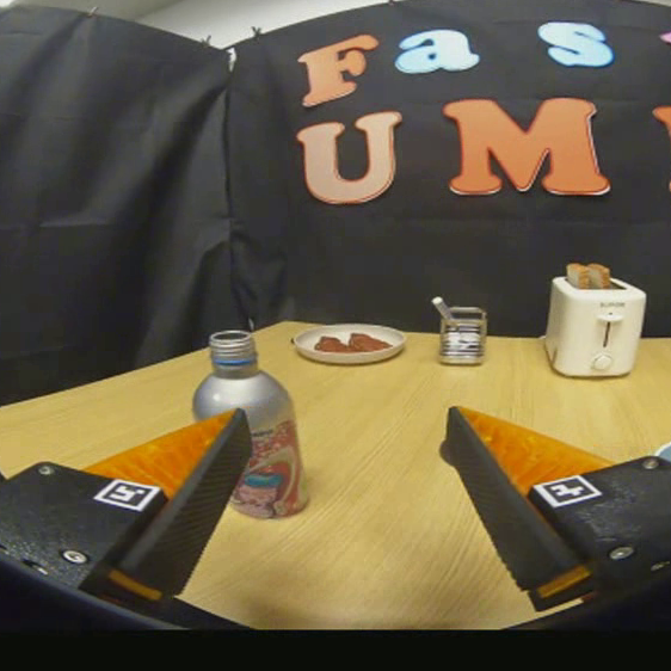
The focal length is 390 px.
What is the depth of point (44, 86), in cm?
75.9
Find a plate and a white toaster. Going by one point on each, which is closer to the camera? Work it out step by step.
Plate: at (359, 328), depth ≈ 86.7 cm
White toaster: at (593, 332), depth ≈ 48.5 cm
Compare the depths: 48.5 < 86.7
Closer: white toaster
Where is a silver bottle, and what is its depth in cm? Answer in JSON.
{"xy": [238, 386], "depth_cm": 24.0}
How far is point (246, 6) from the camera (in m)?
1.329
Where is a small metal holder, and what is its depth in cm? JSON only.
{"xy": [461, 332], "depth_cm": 63.7}
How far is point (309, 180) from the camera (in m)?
1.231
